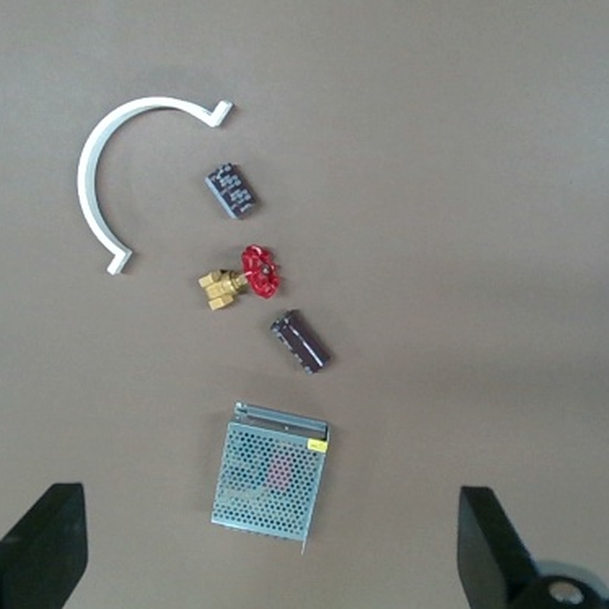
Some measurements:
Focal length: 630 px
### How much does the wrist need to advance for the fingertips to be even with the small red handwheel?
43.2 centimeters

### Report the horizontal and vertical correction that brings the gripper in line with the small red handwheel.
left 4.0 centimeters; up 4.6 centimeters

